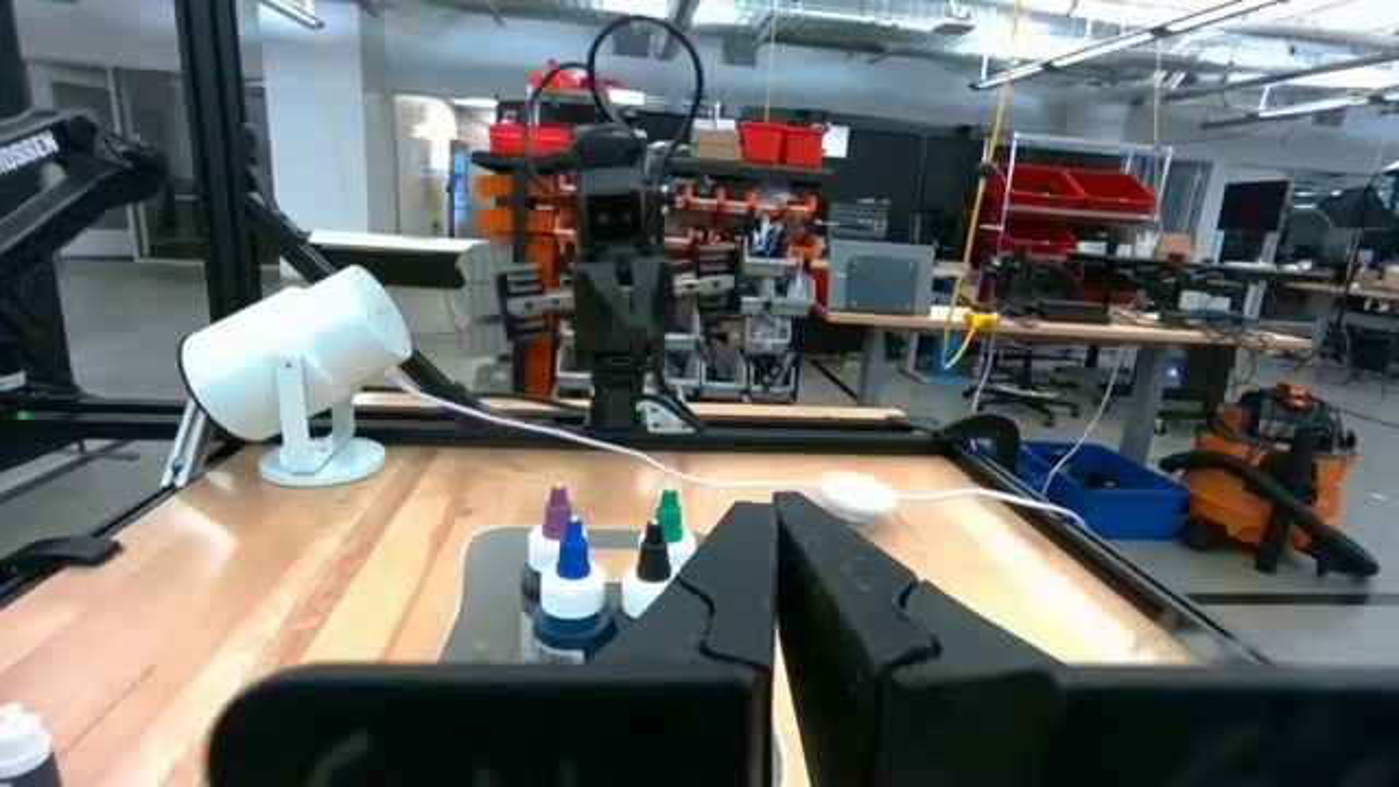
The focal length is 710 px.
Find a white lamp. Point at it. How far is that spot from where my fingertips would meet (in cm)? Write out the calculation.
Where the fingertips would meet: pixel (771, 518), depth ≈ 10.9 cm
White lamp: pixel (296, 363), depth ≈ 57.3 cm
Ahead = object depth − fingertip depth = 57.3 − 10.9 = 46.4 cm
Right of the fingertips ≈ -34.0 cm
Down from the fingertips ≈ -4.6 cm
Straight-line distance = √(ahead² + right² + down²) = √(46.4² + (-34.0)² + (-4.6)²) = 57.7 cm
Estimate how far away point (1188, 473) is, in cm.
247.2
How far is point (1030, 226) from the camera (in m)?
3.742
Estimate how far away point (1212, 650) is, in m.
0.442
